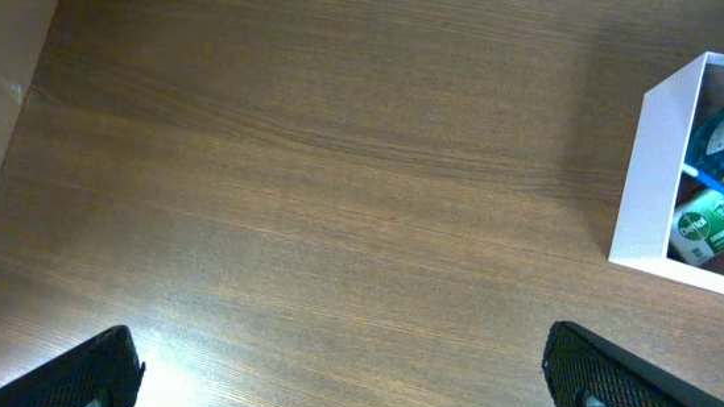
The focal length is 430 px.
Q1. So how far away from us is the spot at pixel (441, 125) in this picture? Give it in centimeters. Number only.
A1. 48.5

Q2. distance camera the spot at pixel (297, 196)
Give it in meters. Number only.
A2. 0.486

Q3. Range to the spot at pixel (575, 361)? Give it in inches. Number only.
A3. 3.4

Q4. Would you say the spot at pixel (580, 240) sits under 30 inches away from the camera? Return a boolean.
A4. true

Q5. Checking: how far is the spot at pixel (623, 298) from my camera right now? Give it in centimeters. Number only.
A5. 44.1

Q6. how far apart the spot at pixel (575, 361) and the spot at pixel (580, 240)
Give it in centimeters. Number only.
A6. 41.1

